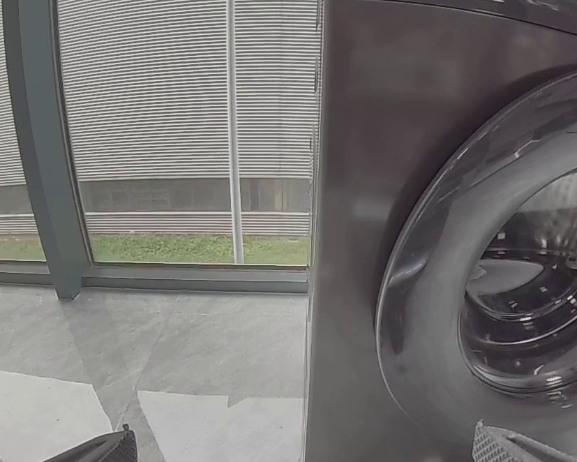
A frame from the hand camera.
Q1. The spot at pixel (x=15, y=38) and the spot at pixel (x=122, y=308): which one is nearer to the camera?
A1. the spot at pixel (x=15, y=38)

Q2. The spot at pixel (x=397, y=419) is how far from the camera?
A2. approx. 16.5 inches

Q3. Distance of the spot at pixel (x=197, y=84) from the lens?
A3. approx. 38.3 inches

